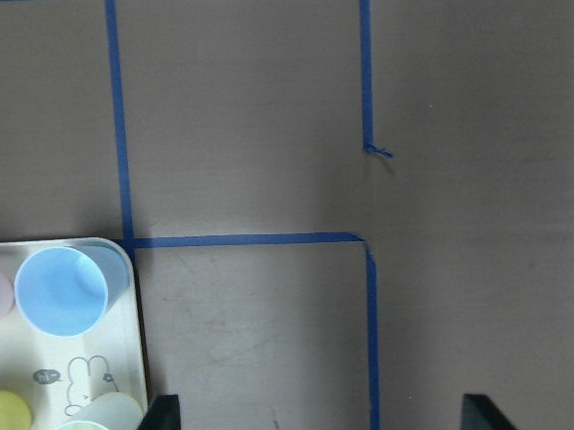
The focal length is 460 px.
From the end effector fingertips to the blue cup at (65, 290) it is 359 millimetres.
